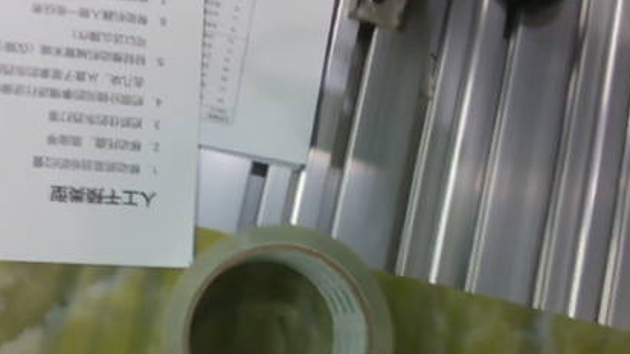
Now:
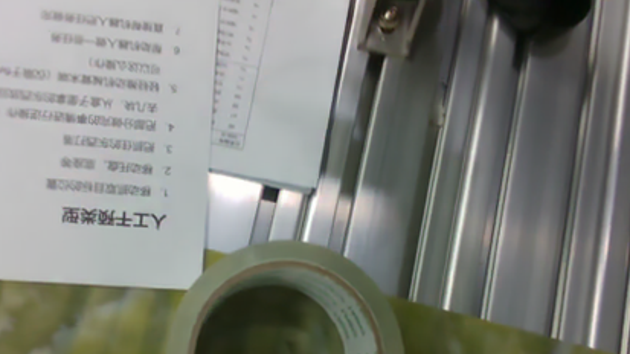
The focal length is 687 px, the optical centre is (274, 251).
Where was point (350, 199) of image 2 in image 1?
[339, 172]
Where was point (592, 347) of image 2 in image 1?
[572, 313]
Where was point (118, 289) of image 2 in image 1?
[108, 267]
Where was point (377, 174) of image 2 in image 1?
[367, 148]
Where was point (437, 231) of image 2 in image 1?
[424, 205]
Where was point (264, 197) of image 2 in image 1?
[254, 172]
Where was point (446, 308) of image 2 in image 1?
[432, 282]
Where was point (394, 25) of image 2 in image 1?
out of view
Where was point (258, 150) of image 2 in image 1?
[248, 125]
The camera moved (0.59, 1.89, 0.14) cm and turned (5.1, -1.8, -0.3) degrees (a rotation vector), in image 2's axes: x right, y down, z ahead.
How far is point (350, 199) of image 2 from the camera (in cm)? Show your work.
Match in image 1: (339, 172)
Lens distortion: small
Without the rotation = (339, 172) rotated by (-5.1, 1.8, 0.3) degrees = (361, 234)
Shift in y = 234 - 199 = 35 px
Pixels from centre = 234 - 251 = -17 px
Depth = (focal length * move down - pixels from centre * move ahead) / shift = (687 * 1.89 - (-17) * 0.14) / 35 = (1298.43 - (-2.38)) / 35 = 1300.81 / 35 = 37.2 cm
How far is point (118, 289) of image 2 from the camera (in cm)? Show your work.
Match in image 1: (108, 267)
Lens distortion: small
Without the rotation = (108, 267) rotated by (-5.1, 1.8, 0.3) degrees = (130, 327)
Shift in y = 327 - 289 = 38 px
Pixels from centre = 327 - 251 = 76 px
Depth = (focal length * move down - pixels from centre * move ahead) / shift = (687 * 1.89 - 76 * 0.14) / 38 = (1298.43 - 10.64) / 38 = 1287.79 / 38 = 33.9 cm
